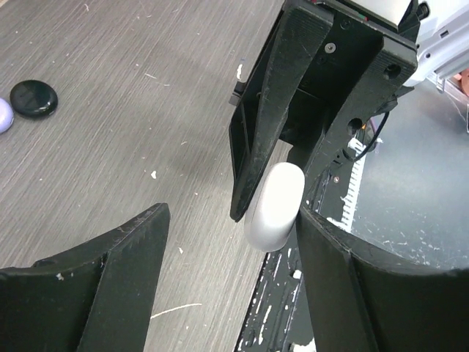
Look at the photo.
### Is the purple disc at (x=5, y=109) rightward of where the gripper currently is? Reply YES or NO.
NO

